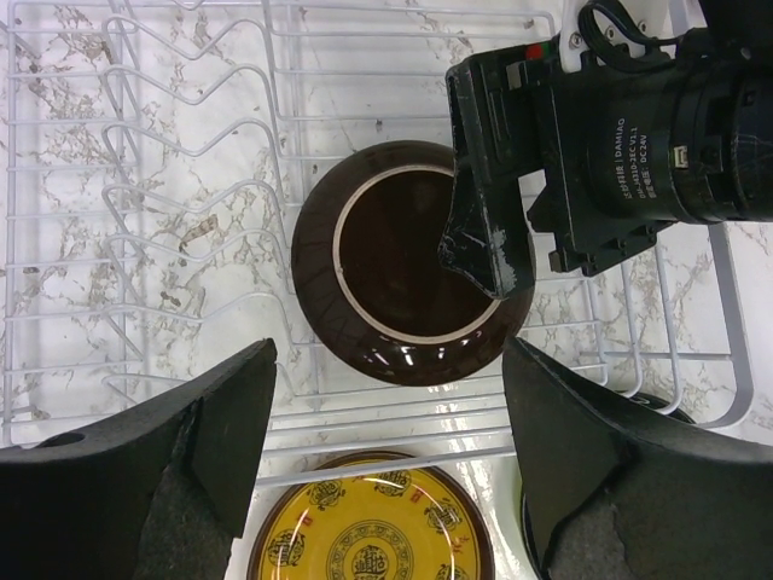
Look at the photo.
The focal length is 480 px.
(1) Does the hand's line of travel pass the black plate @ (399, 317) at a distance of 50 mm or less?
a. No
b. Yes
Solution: a. No
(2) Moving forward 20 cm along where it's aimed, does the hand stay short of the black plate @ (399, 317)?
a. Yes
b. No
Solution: b. No
